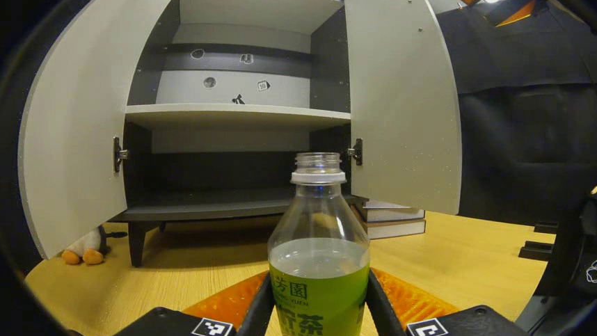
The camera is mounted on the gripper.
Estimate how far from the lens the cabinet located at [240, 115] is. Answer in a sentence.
The z-distance from the camera to the cabinet located at [240, 115] is 392 millimetres.
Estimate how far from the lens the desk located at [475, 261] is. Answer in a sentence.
The z-distance from the camera to the desk located at [475, 261] is 290 millimetres.
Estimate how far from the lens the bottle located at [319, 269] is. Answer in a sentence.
The z-distance from the camera to the bottle located at [319, 269] is 94 millimetres.
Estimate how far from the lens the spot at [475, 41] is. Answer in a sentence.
The z-distance from the camera to the spot at [475, 41] is 684 millimetres.
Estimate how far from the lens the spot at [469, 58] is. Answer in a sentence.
The z-distance from the camera to the spot at [469, 58] is 758 millimetres.
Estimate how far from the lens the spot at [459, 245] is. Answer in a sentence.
The z-distance from the camera to the spot at [459, 245] is 369 millimetres.
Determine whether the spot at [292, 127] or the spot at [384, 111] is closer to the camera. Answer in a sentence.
Comparing the spot at [292, 127] with the spot at [384, 111], the nearer to the camera is the spot at [384, 111].
